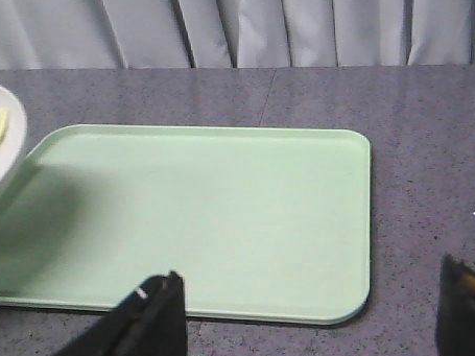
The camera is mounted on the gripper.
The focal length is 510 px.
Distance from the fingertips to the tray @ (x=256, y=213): 0.37 m.
